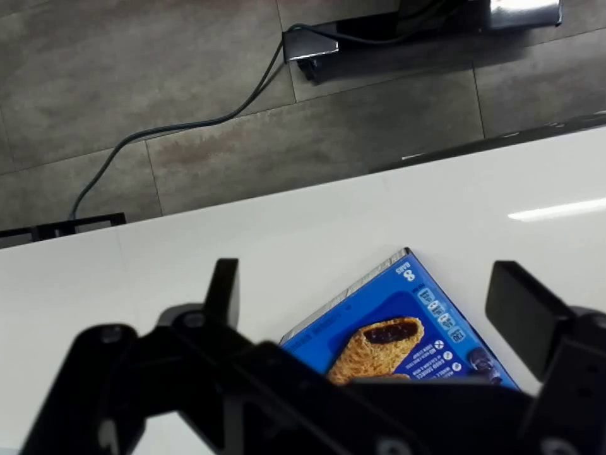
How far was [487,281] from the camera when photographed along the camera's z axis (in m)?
0.416

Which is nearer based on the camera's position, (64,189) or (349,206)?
(349,206)

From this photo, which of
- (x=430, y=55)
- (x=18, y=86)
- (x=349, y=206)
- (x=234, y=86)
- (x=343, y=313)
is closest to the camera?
(x=343, y=313)

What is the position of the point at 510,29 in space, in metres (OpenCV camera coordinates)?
(0.462, -0.444, 1.071)

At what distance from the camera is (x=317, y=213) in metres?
0.432

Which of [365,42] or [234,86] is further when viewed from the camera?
[234,86]

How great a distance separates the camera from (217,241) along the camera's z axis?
1.474 ft

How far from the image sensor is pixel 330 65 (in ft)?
4.185

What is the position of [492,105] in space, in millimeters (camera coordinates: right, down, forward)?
(488, -315, 1236)

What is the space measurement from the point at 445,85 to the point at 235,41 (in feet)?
1.935

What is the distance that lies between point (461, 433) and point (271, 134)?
1.285m

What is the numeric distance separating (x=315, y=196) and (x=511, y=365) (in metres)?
0.229

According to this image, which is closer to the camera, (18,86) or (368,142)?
(368,142)

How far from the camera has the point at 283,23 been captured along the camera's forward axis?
50.42 inches

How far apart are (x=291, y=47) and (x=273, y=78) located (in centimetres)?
18.8

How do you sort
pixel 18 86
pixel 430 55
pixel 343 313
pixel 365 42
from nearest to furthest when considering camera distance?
1. pixel 343 313
2. pixel 365 42
3. pixel 430 55
4. pixel 18 86

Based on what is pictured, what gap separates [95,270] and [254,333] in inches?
7.11

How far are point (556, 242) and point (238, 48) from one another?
1.117m

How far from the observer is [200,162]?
4.498ft

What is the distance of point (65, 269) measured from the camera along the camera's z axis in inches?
18.84

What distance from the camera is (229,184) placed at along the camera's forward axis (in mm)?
1366

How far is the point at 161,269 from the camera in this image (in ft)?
1.515

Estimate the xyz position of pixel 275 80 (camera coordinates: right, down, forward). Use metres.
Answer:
(-0.079, -0.414, 1.304)
